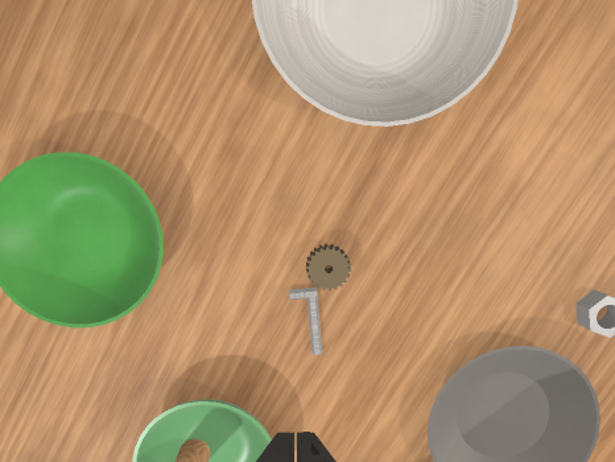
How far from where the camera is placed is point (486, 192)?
0.357m

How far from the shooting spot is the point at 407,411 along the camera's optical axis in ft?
1.261

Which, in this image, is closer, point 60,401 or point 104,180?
point 104,180

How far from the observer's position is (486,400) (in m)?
0.381

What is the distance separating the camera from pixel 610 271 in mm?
370

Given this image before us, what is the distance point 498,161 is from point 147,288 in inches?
11.58

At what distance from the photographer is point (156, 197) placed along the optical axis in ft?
1.147

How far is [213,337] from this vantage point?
369mm

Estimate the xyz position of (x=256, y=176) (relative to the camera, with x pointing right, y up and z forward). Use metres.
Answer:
(-0.041, 0.044, 0.349)

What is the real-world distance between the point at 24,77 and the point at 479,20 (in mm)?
343

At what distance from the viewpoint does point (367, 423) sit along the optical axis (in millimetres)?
385

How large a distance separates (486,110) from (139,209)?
0.933ft

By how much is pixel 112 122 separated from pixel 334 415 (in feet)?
1.008

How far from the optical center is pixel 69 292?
347 mm

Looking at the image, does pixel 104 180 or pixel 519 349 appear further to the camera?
pixel 519 349

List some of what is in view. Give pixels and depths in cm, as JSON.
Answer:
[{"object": "hex key", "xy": [313, 316], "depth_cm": 36.0}, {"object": "plate", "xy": [514, 421], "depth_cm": 38.4}, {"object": "gear", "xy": [330, 273], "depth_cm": 34.7}, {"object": "nut", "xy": [610, 318], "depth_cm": 36.9}, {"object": "bowl", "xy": [206, 427], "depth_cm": 37.7}]

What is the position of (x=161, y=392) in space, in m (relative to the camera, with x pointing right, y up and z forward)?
(-0.127, -0.140, 0.375)
